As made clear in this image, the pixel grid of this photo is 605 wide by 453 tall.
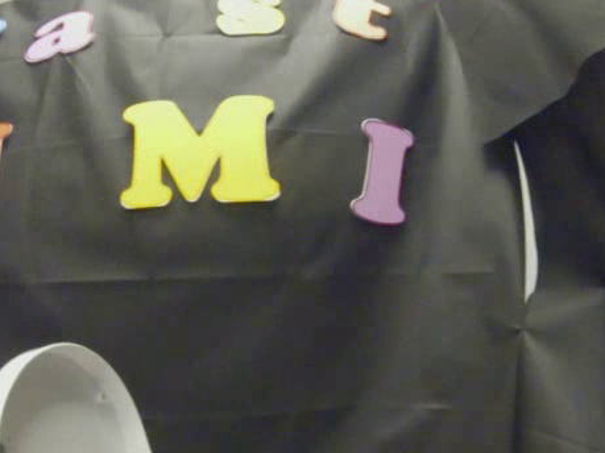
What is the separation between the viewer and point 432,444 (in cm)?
96.2

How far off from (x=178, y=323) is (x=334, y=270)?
410 millimetres

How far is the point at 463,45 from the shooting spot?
107.4 cm

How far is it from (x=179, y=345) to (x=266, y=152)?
23.21 inches

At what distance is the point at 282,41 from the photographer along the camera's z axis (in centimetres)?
112.2

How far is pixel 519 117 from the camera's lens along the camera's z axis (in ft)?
2.813

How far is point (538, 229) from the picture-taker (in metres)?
0.912

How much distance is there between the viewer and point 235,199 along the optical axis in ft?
3.323

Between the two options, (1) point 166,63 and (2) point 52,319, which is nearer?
(2) point 52,319

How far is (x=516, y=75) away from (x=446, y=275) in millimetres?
614

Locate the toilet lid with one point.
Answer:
[67, 428]

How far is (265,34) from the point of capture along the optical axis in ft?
3.679

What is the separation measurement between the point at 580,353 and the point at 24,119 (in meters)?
1.507

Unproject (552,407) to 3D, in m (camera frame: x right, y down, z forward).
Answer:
(0.576, 0.414, 0.741)

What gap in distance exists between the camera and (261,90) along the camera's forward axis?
1.073 m

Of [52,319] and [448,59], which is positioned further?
[448,59]

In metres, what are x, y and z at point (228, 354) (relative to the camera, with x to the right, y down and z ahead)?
(-0.181, 0.359, 0.988)
